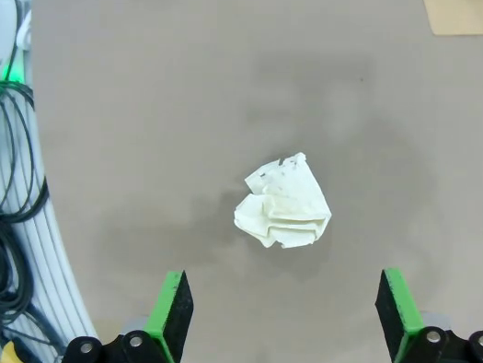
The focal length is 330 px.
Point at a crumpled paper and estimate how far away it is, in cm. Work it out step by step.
Location: (283, 202)
Endpoints: (237, 226), (320, 189)
Size in pixels = √((320 - 237)² + (226 - 189)²) = 91 px
Real size ≈ 6.0 cm
Depth = focal length · real size / size in pixels = 330 · 6.0 / 91 = 21.8 cm
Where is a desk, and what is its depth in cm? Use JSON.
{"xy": [456, 185], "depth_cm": 22.9}
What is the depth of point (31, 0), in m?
0.214
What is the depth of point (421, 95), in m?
0.220
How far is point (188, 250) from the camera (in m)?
0.243
